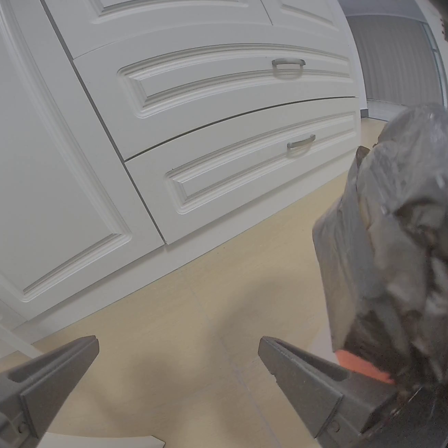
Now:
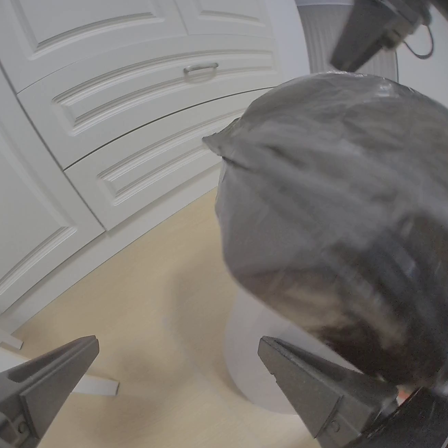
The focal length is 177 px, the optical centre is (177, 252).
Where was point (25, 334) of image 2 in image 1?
[51, 346]
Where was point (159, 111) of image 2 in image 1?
[246, 105]
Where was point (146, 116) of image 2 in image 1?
[231, 108]
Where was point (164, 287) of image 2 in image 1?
[238, 327]
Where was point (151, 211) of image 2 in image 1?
[221, 226]
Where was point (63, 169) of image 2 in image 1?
[124, 160]
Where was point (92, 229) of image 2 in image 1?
[150, 240]
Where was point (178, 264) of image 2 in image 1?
[256, 298]
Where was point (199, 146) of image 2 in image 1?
[282, 153]
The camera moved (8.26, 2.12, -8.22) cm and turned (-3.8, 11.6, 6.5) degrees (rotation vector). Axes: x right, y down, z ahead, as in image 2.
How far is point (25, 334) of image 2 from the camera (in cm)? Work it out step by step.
In image 1: (51, 346)
Lens distortion: too large to triangulate
Estimated depth ≈ 40.2 cm
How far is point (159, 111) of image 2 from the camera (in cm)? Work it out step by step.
In image 1: (246, 105)
Lens distortion: too large to triangulate
Estimated depth ≈ 33.7 cm
